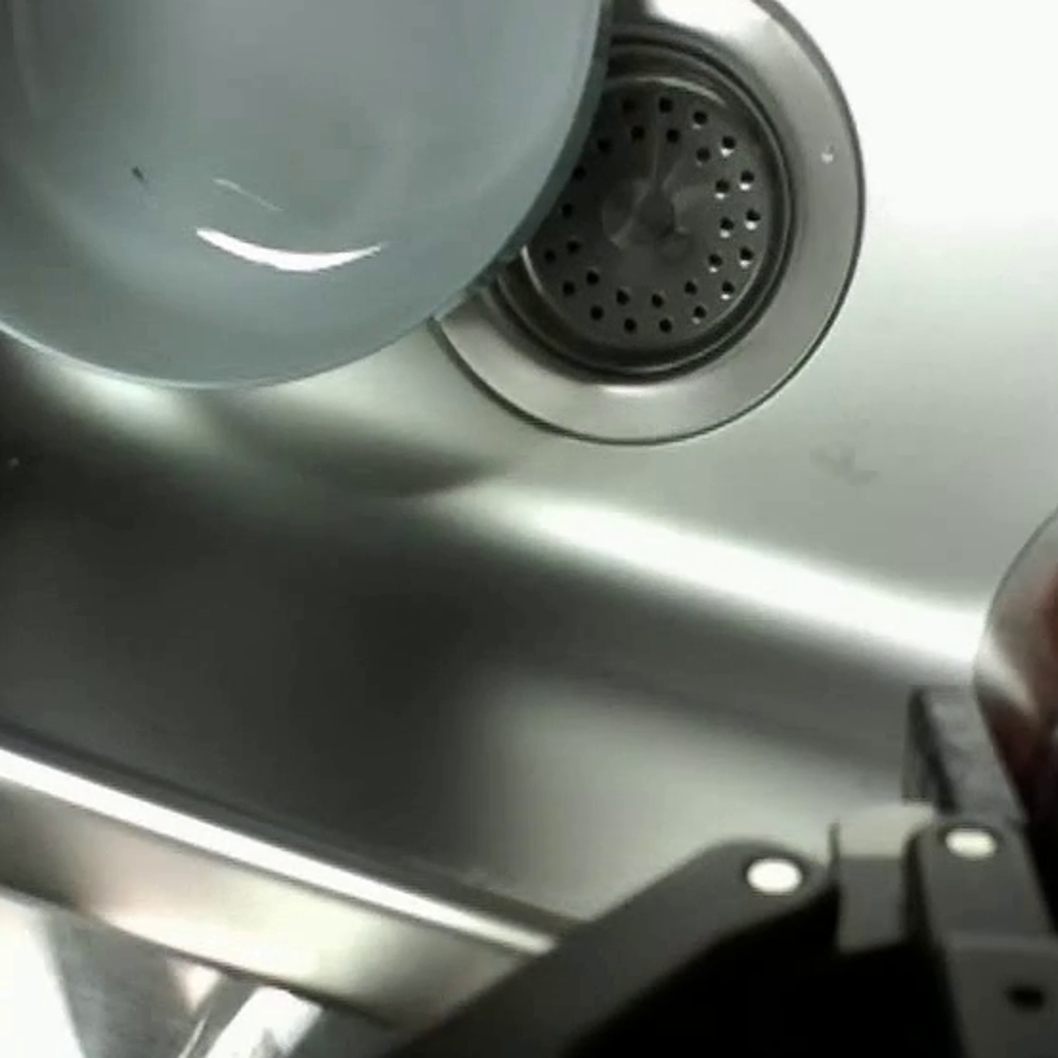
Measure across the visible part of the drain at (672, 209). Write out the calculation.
Real size: about 7.7 cm
Edges: (595, 367), (734, 84)
Size in the image = sqrt((734 - 595)^2 + (367 - 84)^2) = 315 px
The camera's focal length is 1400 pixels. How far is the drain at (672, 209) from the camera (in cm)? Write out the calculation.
Depth = focal length * real size / size in the image = 1400 * 7.7 / 315 = 34.2 cm
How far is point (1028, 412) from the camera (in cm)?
34.9
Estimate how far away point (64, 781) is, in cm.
24.2
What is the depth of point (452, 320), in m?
0.363
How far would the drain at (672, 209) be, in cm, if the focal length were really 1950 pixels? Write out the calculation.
Depth = focal length * real size / size in the image = 1950 * 7.7 / 315 = 47.7 cm
